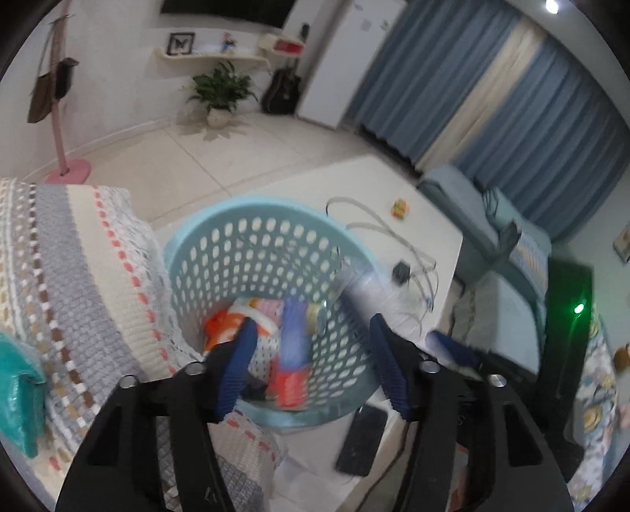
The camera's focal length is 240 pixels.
Pixel (256, 232) closer than pixel (190, 210)?
Answer:
yes
Estimate how far from the lens pixel (438, 201) is. Roughly is fine.
Answer:
approximately 1.32 meters
Compute the depth of pixel (436, 310) in camera coordinates. Roughly is fine.
Answer:
approximately 0.68 meters
